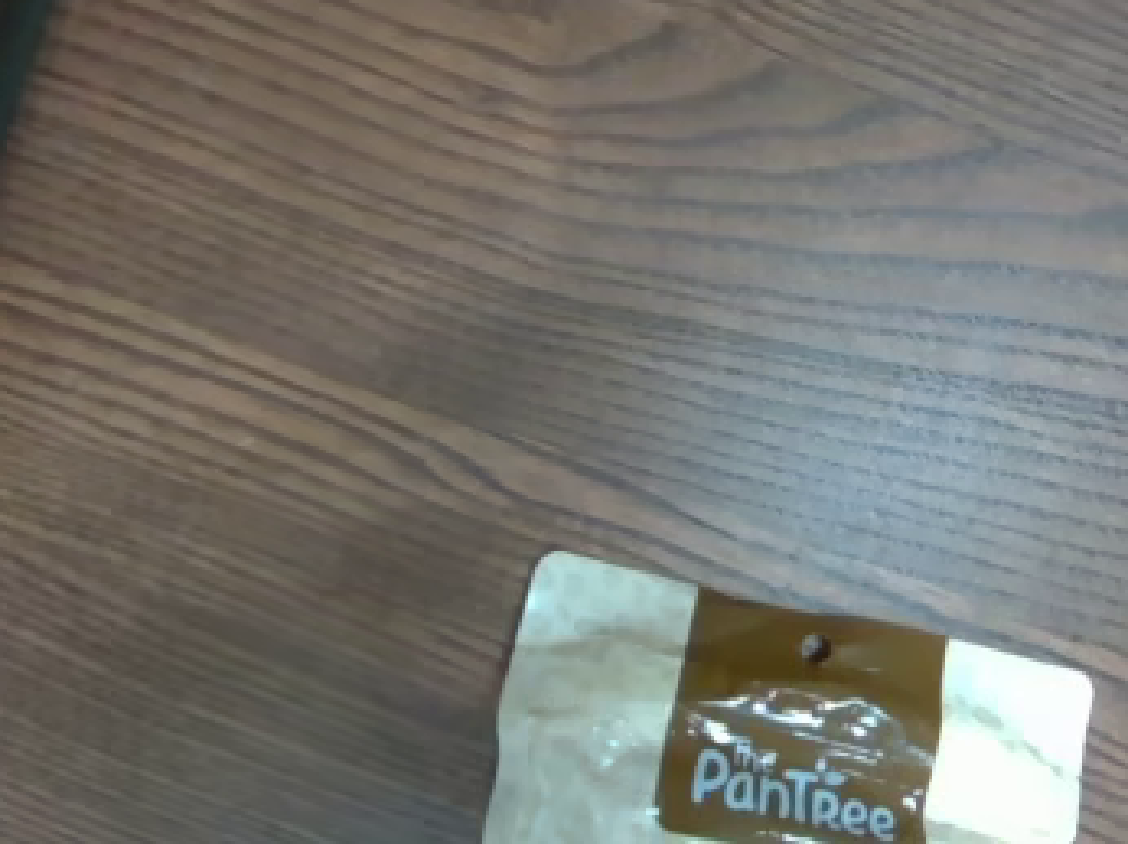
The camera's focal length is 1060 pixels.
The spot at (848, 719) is 0.017 metres above the table.
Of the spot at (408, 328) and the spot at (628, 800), the spot at (628, 800) is higher.
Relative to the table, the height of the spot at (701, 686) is 0.016 metres.
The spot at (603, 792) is 0.022 metres above the table.
